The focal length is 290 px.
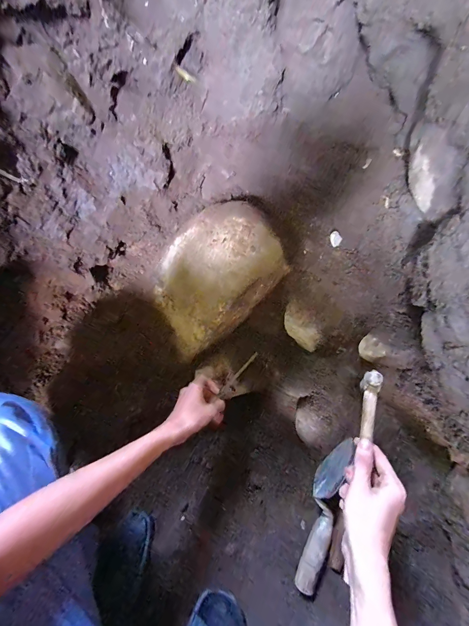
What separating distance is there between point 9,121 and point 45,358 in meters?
0.405

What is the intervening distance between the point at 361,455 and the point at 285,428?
30.8cm

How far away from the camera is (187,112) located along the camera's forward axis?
0.515 metres

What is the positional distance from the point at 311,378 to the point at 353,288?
8.91 inches

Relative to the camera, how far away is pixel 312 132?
1.738 ft

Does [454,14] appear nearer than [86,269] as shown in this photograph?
Yes

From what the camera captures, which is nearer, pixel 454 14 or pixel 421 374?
pixel 454 14

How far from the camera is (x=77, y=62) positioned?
0.414 meters

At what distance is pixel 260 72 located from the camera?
46.0cm

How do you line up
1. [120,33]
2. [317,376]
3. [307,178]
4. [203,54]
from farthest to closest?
1. [317,376]
2. [307,178]
3. [203,54]
4. [120,33]

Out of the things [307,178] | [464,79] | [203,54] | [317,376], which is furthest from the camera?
[317,376]

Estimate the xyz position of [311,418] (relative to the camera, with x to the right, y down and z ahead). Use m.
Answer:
(0.163, 0.223, 0.612)

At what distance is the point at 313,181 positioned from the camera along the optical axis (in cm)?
58.0

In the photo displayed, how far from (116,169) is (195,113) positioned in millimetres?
173

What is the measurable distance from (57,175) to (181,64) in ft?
0.898

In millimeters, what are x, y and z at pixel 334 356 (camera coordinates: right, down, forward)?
(218, 96, 631)

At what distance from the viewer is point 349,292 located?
55.8cm

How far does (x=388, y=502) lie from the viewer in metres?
0.334

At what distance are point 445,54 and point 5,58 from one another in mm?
555

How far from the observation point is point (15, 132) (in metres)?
0.408

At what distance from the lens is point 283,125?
0.530 m

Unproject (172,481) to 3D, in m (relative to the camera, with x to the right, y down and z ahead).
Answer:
(-0.135, 0.365, 0.625)

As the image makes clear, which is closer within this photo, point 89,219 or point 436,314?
point 436,314
